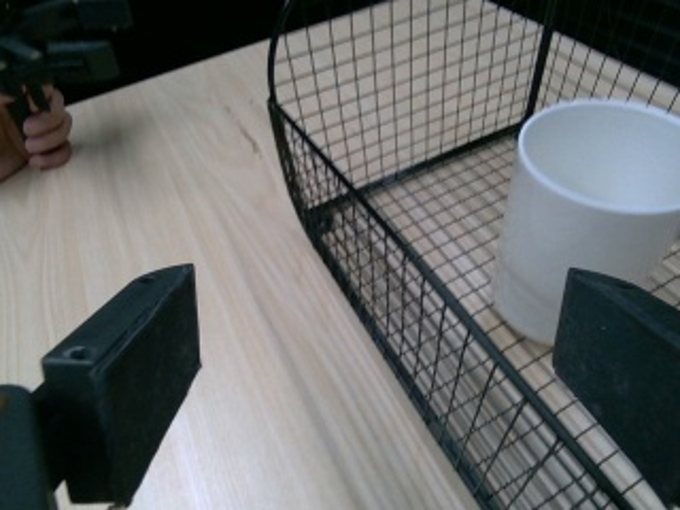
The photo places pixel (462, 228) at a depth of 312 mm.
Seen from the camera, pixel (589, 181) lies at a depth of 232 mm.
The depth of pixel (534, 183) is 180 mm.
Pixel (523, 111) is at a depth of 369 mm.
